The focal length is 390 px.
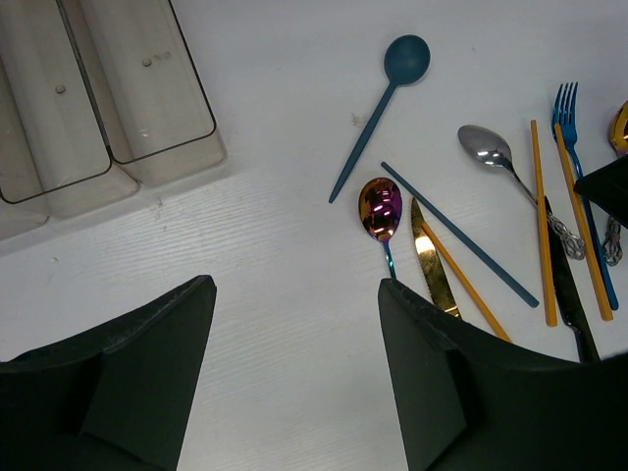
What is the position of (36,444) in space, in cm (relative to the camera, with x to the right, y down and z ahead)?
(-4.2, 3.1, 5.9)

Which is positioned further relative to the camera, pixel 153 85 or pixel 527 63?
pixel 527 63

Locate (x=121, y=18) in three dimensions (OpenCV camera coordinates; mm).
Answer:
(-174, -206, 349)

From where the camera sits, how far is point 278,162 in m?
0.341

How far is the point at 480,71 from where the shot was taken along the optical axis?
369 mm

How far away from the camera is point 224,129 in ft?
1.123

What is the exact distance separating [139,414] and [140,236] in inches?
10.28

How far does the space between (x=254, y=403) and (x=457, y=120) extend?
0.311 meters

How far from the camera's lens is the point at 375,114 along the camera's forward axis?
35.0cm

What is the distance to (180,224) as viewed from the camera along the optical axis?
1.072 ft

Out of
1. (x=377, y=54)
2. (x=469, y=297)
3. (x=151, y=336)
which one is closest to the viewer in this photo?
(x=151, y=336)

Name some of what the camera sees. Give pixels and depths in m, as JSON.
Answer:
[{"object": "gold knife", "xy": [430, 265], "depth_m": 0.334}]

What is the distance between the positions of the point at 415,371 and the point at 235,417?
0.820 feet

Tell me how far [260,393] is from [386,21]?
1.189 feet

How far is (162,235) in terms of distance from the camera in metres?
0.324

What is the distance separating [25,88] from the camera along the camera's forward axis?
0.333m

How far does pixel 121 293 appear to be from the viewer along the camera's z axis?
0.315m

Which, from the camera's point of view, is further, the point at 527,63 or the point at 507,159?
the point at 527,63
